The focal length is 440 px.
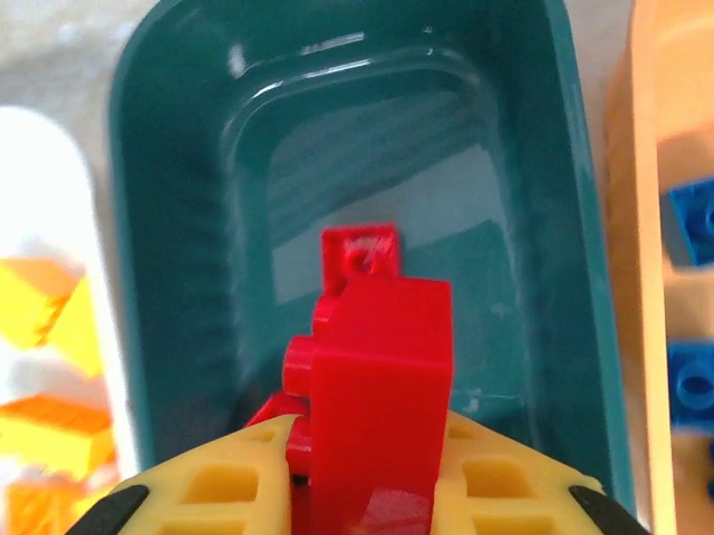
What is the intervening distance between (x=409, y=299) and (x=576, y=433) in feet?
0.397

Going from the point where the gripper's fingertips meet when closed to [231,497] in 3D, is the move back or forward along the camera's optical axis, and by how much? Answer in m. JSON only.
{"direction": "back", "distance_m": 0.032}

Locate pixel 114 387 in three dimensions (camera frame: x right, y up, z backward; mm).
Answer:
(-91, -43, -163)

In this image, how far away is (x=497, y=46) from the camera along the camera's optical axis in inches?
6.89

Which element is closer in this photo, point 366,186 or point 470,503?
point 470,503

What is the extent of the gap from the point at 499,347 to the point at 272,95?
16.0cm

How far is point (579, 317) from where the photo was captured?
141 millimetres

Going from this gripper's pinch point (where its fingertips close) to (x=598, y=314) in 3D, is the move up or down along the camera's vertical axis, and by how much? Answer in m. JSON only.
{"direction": "up", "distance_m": 0.023}

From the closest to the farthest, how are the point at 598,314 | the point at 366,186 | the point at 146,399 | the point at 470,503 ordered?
the point at 470,503 → the point at 598,314 → the point at 146,399 → the point at 366,186

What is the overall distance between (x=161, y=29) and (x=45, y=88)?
141 millimetres

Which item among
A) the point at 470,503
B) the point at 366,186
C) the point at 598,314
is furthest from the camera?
the point at 366,186

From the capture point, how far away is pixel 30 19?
25.5 centimetres

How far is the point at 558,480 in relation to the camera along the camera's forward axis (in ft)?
0.200

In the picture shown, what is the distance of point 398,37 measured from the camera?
0.624 ft

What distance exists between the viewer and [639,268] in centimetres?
12.7

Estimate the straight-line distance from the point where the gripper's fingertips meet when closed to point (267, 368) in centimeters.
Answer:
13.4

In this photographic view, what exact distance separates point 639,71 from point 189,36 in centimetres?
15.7

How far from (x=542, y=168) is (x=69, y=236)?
9.64 inches

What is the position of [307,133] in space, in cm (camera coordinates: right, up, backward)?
(-2.4, 6.8, -21.5)

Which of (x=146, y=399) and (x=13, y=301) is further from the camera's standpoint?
(x=13, y=301)

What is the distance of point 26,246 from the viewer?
25.1 centimetres

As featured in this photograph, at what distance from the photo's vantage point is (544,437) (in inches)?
7.36

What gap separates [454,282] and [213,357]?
11.6 cm

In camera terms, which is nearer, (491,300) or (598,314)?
(598,314)

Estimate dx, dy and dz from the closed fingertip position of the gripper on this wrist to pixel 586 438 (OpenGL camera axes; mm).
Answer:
(76, -21, -53)

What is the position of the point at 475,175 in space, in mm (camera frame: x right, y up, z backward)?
(53, 44, -198)

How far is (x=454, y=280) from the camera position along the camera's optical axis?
200 millimetres
